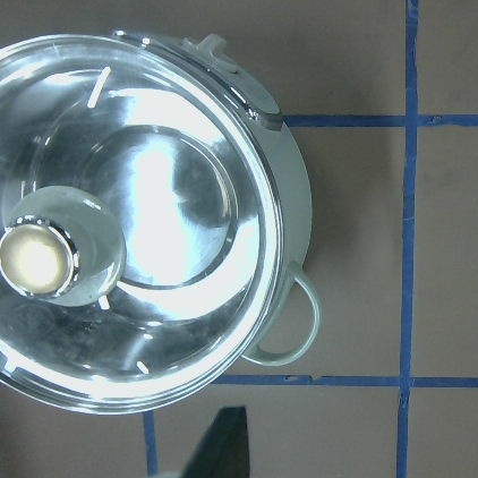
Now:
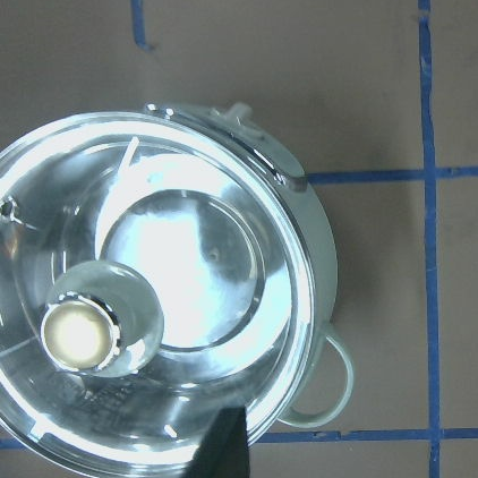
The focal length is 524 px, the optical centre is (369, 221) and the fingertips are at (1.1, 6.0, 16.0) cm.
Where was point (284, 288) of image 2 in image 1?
[255, 227]
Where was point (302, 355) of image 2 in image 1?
[268, 293]
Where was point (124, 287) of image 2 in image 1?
[86, 216]
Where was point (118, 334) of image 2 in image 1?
[76, 262]
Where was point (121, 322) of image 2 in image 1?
[79, 250]
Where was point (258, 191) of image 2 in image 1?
[227, 126]
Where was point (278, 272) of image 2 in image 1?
[251, 213]
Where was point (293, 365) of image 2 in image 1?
[259, 303]
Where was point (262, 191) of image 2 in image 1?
[231, 126]
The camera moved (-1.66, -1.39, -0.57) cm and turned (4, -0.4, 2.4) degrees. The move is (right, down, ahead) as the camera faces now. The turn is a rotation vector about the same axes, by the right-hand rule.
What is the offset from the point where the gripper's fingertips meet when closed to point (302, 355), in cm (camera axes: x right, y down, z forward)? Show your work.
Same point in image 1: (268, 293)
Lens distortion: small
Without the rotation = (268, 293) rotated by (-4, 0.4, -2.4) degrees = (274, 335)
Parallax in x = 274 - 302 = -28 px
Pixels from centre = 274 - 369 = -95 px
Depth = (focal length * move right - pixels from centre * move ahead) / parallax = (524 * (-1.66) - (-95) * (-0.57)) / (-28) = (-869.84 - 54.15) / (-28) = -923.99 / (-28) = 33.0 cm
Right of the camera = (x - centre x) * depth / focal length = (302 - 369) * 33.0 / 524 = -4.2 cm
Down from the camera = (y - centre y) * depth / focal length = (355 - 221) * 33.0 / 524 = 8.4 cm
Offset = (right, down, depth) - fingertips = (-4.2, 8.4, 33.0) - (1.1, 6.0, 16.0) = (-5.3, 2.4, 17.0) cm
Between the fingers? no
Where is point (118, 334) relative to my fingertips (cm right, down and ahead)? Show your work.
Same point in image 1: (76, 262)
Lens distortion: small
Without the rotation = (76, 262) rotated by (-4, 0.4, -2.4) degrees = (81, 311)
Parallax in x = 81 - 118 = -37 px
Pixels from centre = 81 - 369 = -288 px
Depth = (focal length * move right - pixels from centre * move ahead) / parallax = (524 * (-1.66) - (-288) * (-0.57)) / (-37) = (-869.84 - 164.16) / (-37) = -1034 / (-37) = 27.9 cm
Right of the camera = (x - centre x) * depth / focal length = (118 - 369) * 27.9 / 524 = -13.4 cm
Down from the camera = (y - centre y) * depth / focal length = (334 - 221) * 27.9 / 524 = 6.0 cm
Offset = (right, down, depth) - fingertips = (-13.4, 6.0, 27.9) - (1.1, 6.0, 16.0) = (-14.5, 0.0, 11.9) cm
Between the fingers? no
